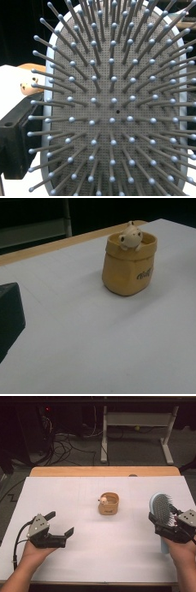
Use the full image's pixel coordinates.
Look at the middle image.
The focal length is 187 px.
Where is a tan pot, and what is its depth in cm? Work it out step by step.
Position in the image: (130, 266)
Opposite edges: (123, 296), (134, 225)
Apparent size = √((134 − 123)² + (296 − 225)²) = 72 px
Physical size ≈ 10.1 cm
Depth = focal length × physical size ÷ apparent size = 187 × 10.1 ÷ 72 = 26.2 cm
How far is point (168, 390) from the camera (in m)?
0.174
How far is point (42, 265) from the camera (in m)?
0.367
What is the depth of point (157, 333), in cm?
22.9
